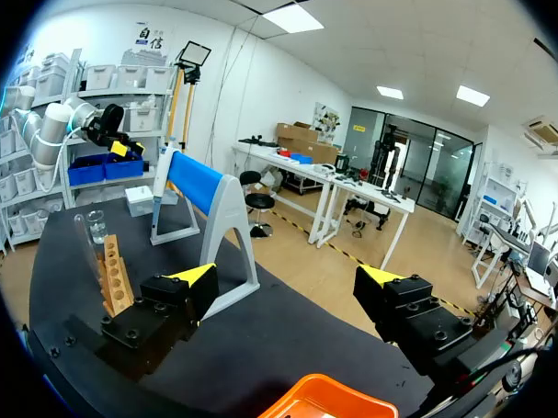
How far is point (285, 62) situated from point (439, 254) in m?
4.156

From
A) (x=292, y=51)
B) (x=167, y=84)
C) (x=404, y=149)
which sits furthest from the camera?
(x=404, y=149)

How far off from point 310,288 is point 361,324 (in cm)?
51.0

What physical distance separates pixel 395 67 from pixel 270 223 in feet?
10.455

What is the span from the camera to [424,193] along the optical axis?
4263 millimetres

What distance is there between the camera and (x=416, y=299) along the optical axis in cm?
6.1

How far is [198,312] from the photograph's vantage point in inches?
3.13

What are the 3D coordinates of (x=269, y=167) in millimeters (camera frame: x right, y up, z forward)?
(-170, 749, 3463)

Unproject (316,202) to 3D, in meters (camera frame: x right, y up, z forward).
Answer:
(0.636, 0.108, 3.239)

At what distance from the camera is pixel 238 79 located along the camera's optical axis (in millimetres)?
2381

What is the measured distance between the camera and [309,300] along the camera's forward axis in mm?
406

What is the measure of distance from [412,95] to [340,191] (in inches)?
112.70

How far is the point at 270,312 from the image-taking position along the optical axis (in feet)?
1.192

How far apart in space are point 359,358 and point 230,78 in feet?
10.118

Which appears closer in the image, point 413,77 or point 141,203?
point 141,203

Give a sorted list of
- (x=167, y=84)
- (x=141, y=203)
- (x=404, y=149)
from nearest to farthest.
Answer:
1. (x=141, y=203)
2. (x=167, y=84)
3. (x=404, y=149)

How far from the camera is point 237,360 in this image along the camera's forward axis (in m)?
0.249

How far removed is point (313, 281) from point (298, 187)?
206.6 cm

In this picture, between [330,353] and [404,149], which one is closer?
[330,353]

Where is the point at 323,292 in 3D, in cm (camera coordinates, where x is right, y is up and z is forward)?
(34.4, -67.1, 142.0)

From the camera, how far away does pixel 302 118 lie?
3803 millimetres

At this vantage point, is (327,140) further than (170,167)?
Yes

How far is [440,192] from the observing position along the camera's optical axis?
154.18 inches
